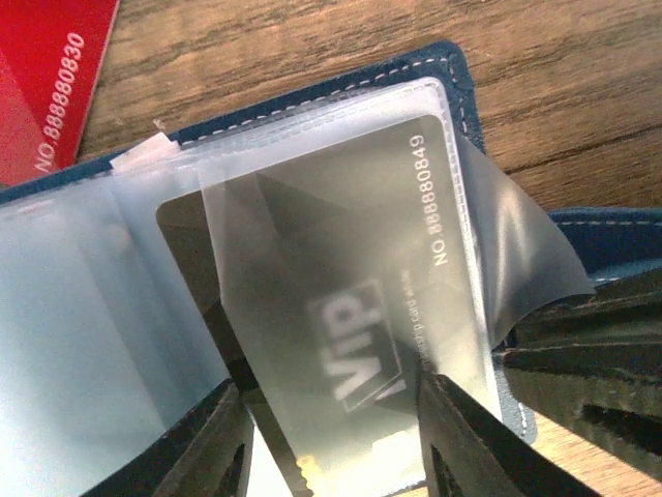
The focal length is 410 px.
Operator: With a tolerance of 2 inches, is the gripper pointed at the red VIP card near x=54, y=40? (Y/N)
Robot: N.
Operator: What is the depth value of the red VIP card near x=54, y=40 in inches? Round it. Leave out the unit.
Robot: 3
